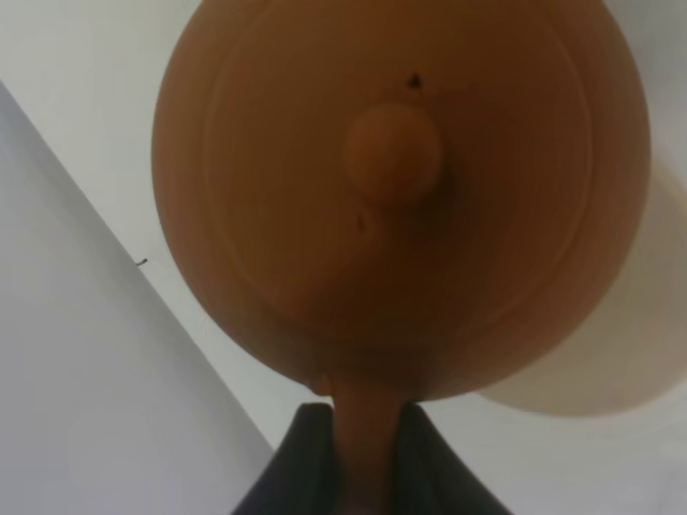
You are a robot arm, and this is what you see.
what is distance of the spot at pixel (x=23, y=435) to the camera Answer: It's 27.5 cm away.
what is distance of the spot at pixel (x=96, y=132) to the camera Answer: It's 28.4 cm away.
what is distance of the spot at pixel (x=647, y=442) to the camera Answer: It's 22.6 cm away.
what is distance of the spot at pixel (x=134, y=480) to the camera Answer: It's 28.8 cm away.
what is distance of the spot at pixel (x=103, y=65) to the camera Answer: It's 26.0 cm away.
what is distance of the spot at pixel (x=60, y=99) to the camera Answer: It's 28.2 cm away.
